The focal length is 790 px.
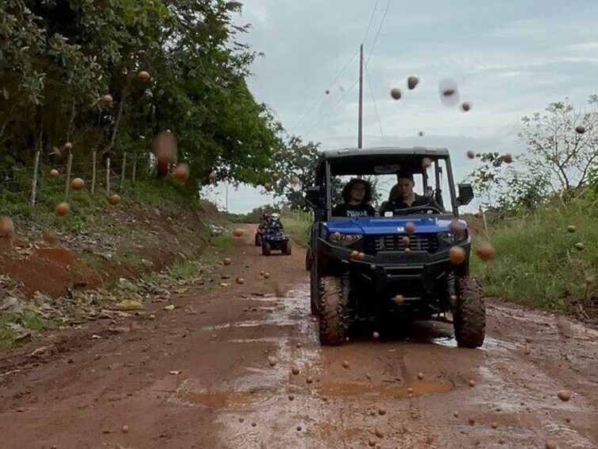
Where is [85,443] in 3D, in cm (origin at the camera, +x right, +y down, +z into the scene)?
(-130, 134, 480)

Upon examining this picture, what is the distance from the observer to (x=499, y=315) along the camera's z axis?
11265 mm

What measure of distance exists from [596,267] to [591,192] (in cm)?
457

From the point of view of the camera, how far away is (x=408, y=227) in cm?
794

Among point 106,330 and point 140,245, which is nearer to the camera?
point 106,330

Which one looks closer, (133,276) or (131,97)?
(133,276)

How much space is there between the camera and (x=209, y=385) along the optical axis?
250 inches

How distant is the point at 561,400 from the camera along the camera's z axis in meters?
5.78

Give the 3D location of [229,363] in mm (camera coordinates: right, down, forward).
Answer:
(-639, 1284, 7284)

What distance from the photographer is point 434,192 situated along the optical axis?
29.7 ft

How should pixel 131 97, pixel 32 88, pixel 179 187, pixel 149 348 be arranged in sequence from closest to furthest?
pixel 149 348 < pixel 32 88 < pixel 131 97 < pixel 179 187

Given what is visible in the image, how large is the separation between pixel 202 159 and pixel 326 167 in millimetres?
19079

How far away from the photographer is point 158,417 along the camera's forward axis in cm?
539

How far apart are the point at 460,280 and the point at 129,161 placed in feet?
60.8

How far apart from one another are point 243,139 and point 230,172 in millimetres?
1522

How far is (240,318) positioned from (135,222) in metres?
11.2

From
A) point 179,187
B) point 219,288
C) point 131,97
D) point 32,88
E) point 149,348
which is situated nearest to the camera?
point 149,348

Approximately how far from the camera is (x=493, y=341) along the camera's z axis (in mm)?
8701

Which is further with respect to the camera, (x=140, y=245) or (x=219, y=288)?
(x=140, y=245)

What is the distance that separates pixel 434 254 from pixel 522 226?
814cm

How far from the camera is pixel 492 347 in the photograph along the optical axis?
8.22 metres

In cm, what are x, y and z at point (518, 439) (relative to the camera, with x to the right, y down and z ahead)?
(134, 131, 479)

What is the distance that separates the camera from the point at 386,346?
26.2ft
